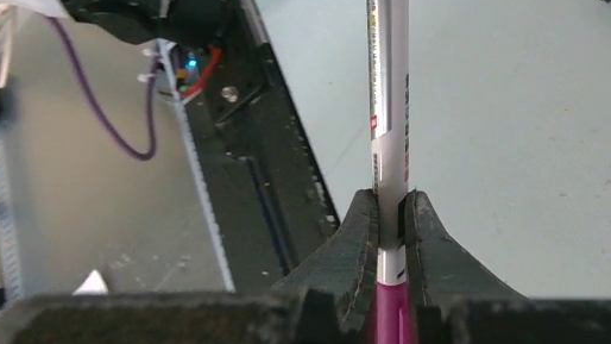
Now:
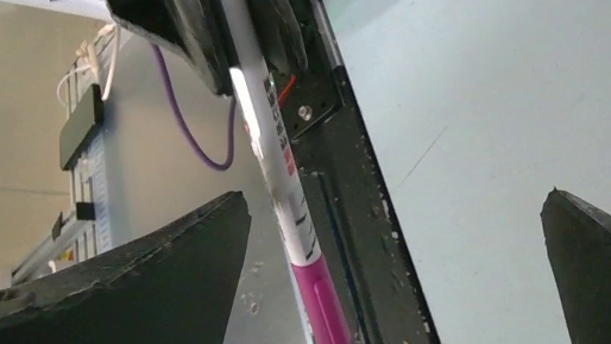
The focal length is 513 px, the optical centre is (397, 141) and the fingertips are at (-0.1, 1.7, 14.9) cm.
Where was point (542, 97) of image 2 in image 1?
[477, 69]
